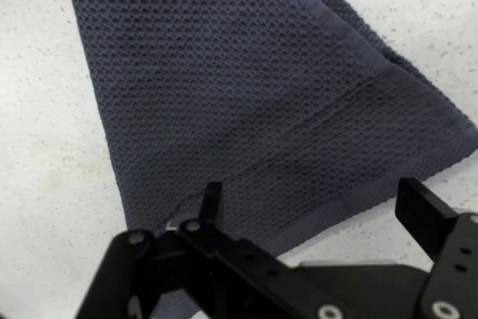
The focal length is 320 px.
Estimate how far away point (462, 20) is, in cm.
16.9
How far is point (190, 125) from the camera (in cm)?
23.1
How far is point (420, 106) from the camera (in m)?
0.19
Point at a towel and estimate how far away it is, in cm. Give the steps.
Pixel: (259, 96)
Edge pixels: (104, 127), (475, 127)
Span in pixels = 475 - 104 = 371 px
True span: about 23.9 cm
Distance from the camera = focal length * true span / span in pixels = 320 * 23.9 / 371 = 20.6 cm
